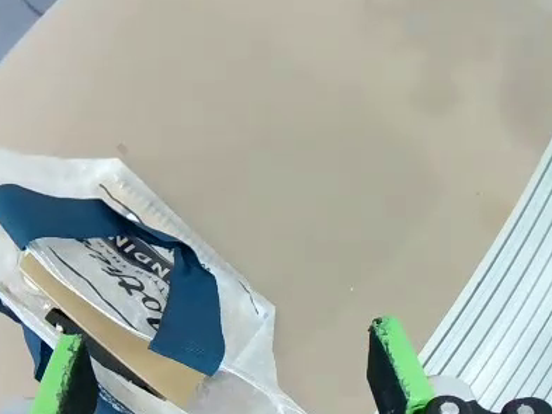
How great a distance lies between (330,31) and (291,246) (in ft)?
0.874

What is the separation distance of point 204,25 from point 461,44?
333 millimetres

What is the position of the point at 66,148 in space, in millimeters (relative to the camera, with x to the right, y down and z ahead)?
(-237, -68, 540)

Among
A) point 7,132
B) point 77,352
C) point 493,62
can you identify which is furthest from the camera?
point 493,62

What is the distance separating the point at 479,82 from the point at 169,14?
1.320 ft

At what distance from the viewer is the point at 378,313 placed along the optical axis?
1.848 ft

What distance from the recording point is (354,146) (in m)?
0.582

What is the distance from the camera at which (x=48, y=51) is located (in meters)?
0.549

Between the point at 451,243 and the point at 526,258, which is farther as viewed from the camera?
the point at 526,258

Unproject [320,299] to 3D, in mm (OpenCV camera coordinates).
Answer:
(50, 103, 556)

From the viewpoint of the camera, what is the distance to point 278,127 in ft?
1.880

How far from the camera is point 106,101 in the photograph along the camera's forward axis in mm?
551

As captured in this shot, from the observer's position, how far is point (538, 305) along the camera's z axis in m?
0.757

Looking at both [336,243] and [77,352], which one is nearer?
[77,352]

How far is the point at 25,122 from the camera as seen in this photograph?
1.761 feet

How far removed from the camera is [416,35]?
61.1 cm

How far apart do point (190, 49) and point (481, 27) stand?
389 mm

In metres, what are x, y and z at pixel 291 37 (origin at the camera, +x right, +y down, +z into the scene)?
(0.020, -0.205, 0.588)

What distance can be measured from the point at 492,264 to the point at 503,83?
28.9 cm

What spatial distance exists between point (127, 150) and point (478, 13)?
0.497m

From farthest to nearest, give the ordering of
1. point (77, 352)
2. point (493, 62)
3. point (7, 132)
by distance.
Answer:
point (493, 62) → point (7, 132) → point (77, 352)

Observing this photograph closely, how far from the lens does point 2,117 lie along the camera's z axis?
1.749 ft

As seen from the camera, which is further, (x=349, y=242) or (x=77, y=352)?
(x=349, y=242)
